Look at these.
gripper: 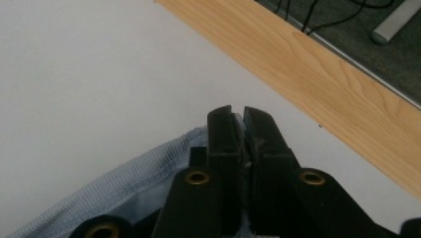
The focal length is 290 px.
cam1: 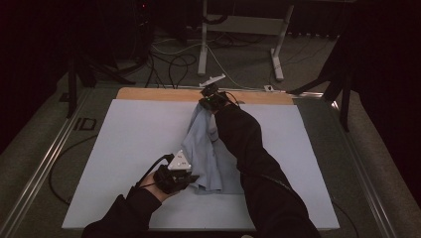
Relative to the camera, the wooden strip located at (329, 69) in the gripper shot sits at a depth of 30cm.
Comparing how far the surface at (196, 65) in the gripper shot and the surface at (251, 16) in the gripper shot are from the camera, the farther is the surface at (251, 16) in the gripper shot.
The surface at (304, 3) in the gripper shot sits 127cm from the camera.
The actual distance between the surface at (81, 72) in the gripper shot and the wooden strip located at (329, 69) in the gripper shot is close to 24cm.
